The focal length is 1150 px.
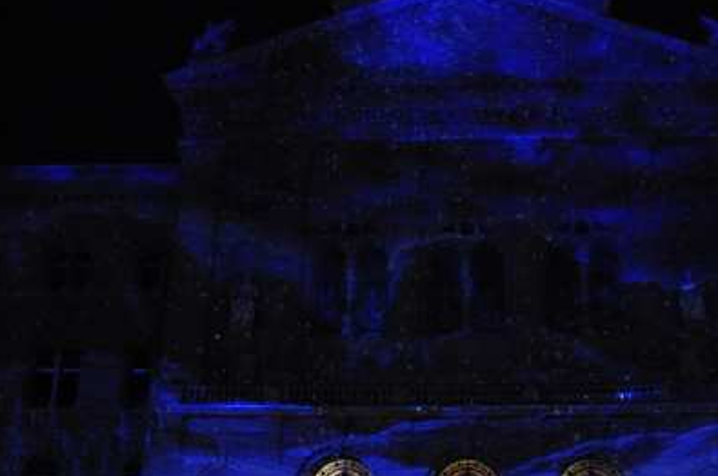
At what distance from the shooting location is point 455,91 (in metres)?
31.0

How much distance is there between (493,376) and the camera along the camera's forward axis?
2849 centimetres

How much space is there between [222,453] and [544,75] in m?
12.9

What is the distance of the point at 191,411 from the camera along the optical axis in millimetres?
28349

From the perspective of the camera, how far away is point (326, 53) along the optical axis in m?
31.8

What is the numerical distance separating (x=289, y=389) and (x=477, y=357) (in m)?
4.70

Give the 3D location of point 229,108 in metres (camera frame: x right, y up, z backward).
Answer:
(-3.56, 3.61, -32.05)

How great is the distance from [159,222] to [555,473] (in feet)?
44.9

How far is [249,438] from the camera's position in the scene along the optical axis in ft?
92.4

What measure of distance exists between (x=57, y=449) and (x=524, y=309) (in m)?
13.1

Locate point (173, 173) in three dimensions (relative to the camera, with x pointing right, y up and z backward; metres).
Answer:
(-5.35, 1.88, -33.73)

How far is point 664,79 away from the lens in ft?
100

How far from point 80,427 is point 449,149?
40.8ft

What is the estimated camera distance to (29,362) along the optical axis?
1294 inches

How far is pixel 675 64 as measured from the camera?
30536 millimetres

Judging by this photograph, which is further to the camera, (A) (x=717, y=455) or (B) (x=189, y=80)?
(B) (x=189, y=80)

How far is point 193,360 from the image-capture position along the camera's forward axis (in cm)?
2950

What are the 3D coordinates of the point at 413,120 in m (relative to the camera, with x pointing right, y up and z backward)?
(1.48, 3.18, -31.04)

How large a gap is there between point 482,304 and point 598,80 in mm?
6919
